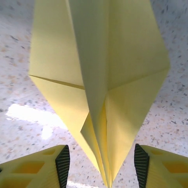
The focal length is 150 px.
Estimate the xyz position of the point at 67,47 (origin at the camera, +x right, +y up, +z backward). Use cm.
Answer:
(-2.2, 3.8, -12.6)

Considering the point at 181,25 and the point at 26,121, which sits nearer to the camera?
the point at 181,25

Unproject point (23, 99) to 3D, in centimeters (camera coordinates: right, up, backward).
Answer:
(-6.3, -0.5, -14.0)

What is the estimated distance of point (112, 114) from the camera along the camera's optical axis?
120mm

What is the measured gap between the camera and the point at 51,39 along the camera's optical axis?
4.93 inches

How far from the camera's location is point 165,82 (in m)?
0.127

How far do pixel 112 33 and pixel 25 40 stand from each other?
72mm

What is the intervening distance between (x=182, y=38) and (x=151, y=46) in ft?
0.144

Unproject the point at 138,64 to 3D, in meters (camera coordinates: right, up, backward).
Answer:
(0.029, 0.019, -0.101)

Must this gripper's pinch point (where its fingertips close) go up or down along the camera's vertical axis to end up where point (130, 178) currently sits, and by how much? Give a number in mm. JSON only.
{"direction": "down", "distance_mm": 51}

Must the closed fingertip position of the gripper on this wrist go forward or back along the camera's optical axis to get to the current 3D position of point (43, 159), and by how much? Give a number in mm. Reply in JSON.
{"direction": "back", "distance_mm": 21}

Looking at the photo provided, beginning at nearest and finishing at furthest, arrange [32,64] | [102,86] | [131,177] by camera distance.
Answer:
1. [102,86]
2. [32,64]
3. [131,177]

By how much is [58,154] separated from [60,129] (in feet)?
0.233

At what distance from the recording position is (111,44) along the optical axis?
4.20 inches

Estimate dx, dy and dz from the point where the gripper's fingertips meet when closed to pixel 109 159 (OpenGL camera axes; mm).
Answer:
(8, -23, -43)

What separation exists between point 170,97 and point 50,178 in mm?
113

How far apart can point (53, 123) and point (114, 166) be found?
0.225 feet

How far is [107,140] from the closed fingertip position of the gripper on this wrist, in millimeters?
37

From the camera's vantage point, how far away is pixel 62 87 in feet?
0.438

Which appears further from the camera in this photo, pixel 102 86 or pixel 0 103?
pixel 0 103

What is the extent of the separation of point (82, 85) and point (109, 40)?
0.144 feet

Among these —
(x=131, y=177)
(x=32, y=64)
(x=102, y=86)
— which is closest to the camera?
(x=102, y=86)

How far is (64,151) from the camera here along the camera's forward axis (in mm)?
85

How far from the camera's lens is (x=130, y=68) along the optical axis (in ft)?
0.342

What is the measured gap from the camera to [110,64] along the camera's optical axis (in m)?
0.112

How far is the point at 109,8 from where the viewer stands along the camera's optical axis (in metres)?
0.100
